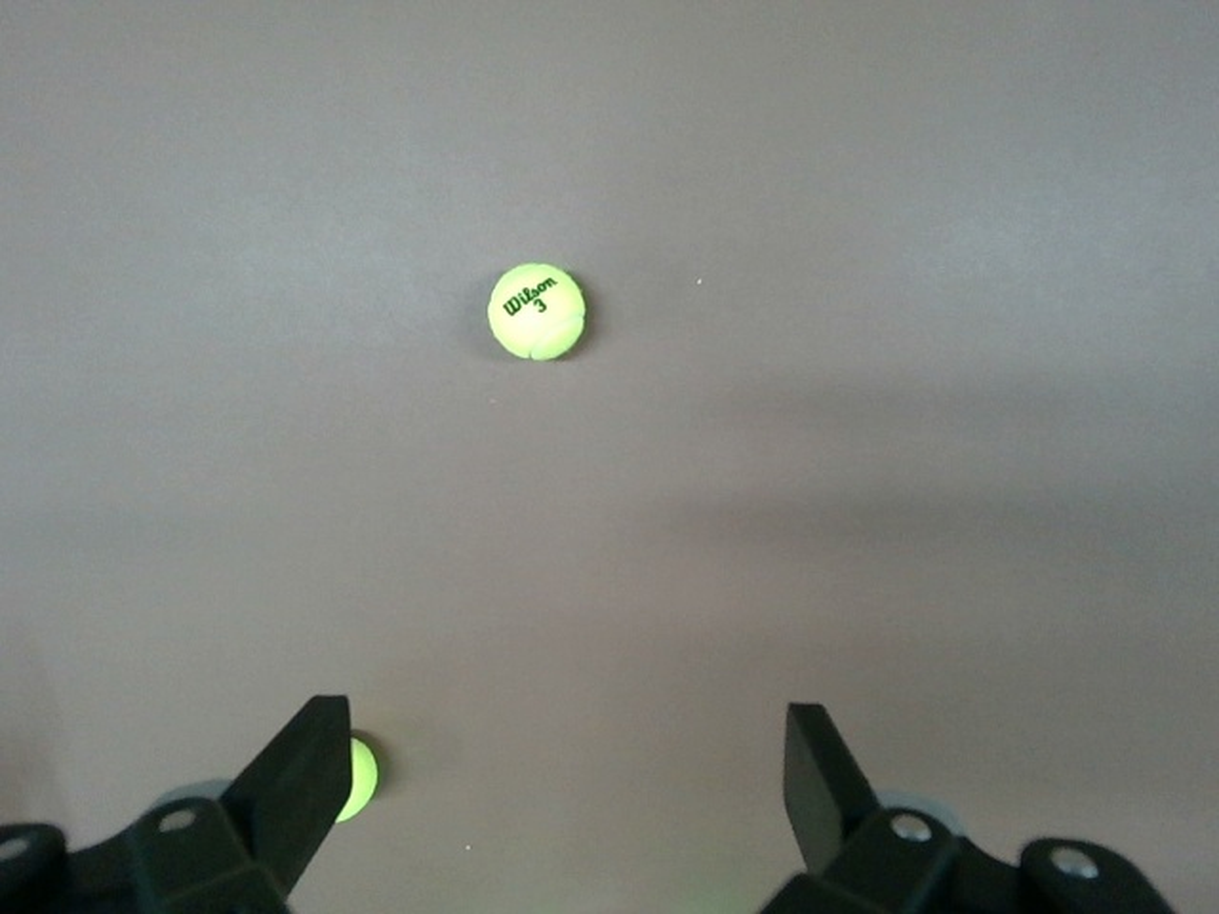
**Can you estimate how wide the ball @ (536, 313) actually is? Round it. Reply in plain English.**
The ball @ (536, 313) has a width of 7 cm.

